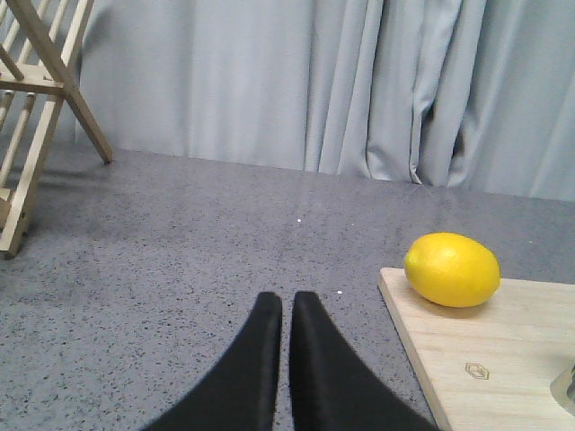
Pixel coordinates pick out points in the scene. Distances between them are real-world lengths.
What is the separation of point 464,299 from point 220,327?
7.99 inches

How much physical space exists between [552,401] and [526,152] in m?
0.566

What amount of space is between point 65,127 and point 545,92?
783mm

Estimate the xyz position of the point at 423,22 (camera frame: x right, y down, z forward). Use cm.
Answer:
(19.9, -25.6, 65.5)

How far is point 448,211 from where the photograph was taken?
26.38 inches

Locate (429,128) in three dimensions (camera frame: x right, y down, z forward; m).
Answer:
(0.234, -0.113, 0.733)

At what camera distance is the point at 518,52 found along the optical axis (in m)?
0.730

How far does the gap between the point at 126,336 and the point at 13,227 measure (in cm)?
16.9

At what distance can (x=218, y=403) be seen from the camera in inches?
2.54

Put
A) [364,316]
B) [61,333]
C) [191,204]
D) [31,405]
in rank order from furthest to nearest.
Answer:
1. [191,204]
2. [364,316]
3. [61,333]
4. [31,405]

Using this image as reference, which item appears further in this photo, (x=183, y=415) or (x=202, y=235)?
(x=202, y=235)

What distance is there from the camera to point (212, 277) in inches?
16.83

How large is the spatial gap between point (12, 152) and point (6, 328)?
212mm

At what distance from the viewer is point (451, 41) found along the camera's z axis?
0.673m

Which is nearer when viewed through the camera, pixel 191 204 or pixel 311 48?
pixel 191 204

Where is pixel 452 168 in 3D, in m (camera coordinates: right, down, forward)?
(0.284, -0.050, 0.769)

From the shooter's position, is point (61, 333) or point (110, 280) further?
point (110, 280)

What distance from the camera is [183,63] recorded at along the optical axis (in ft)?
2.270

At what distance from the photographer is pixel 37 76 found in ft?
1.531

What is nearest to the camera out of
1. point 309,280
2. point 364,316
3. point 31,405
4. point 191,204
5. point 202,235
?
point 31,405

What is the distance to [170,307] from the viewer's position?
0.379 m

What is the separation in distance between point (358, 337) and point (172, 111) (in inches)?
19.30

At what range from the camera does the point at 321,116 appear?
730 mm
